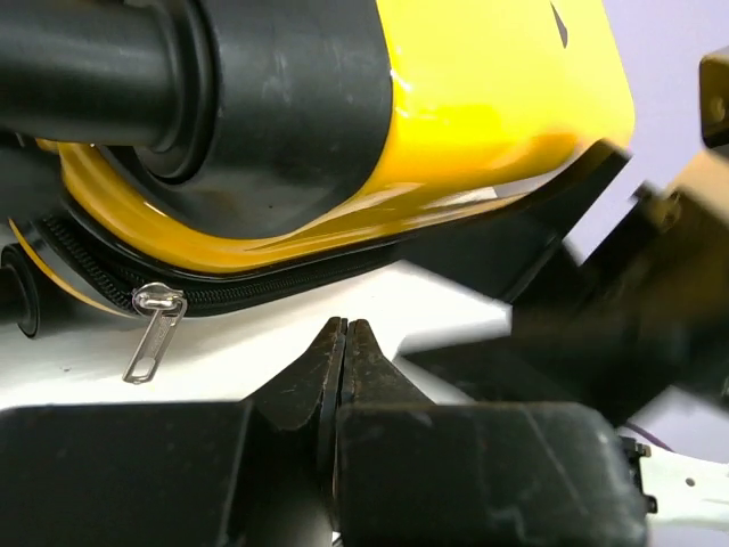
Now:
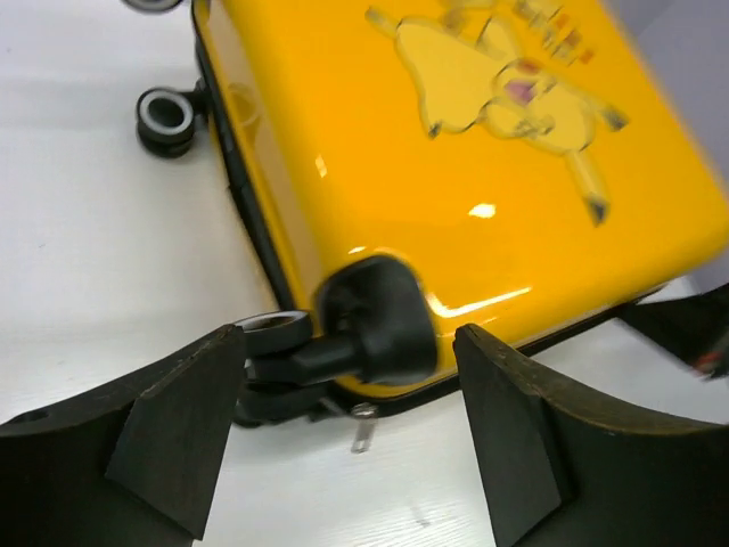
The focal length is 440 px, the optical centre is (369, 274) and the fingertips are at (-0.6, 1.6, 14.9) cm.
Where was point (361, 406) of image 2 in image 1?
[154, 287]
